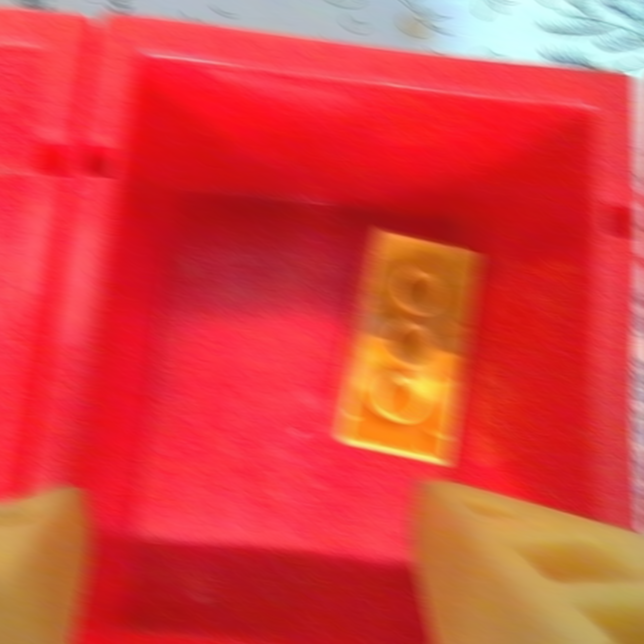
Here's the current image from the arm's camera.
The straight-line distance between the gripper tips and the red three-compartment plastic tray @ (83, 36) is 4 inches.
